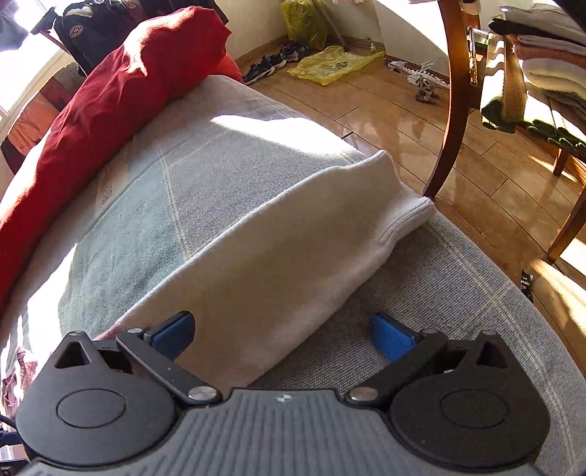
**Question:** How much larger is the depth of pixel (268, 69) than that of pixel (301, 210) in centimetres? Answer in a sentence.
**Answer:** Behind pixel (301, 210), at a greater camera distance, sits pixel (268, 69), by 131.7 centimetres.

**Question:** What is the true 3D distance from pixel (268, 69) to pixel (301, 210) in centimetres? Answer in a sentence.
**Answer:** As the crow flies, pixel (268, 69) to pixel (301, 210) is 174.2 centimetres.

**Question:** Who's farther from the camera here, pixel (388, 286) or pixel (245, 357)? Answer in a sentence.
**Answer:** Comparing pixel (245, 357) and pixel (388, 286), the more distant object is pixel (388, 286).

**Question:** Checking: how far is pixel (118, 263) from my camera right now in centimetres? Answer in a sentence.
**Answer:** Pixel (118, 263) appears at a camera distance of 24.0 centimetres.

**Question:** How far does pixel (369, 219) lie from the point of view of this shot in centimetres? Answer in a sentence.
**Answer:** Pixel (369, 219) sits 15.4 centimetres from the camera.

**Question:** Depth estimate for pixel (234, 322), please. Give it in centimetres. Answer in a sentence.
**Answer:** From the viewpoint of this photo, pixel (234, 322) is 13.5 centimetres away.

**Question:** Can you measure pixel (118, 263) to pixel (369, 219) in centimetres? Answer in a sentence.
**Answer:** Measured in 3D, the distance from pixel (118, 263) to pixel (369, 219) is 23.5 centimetres.

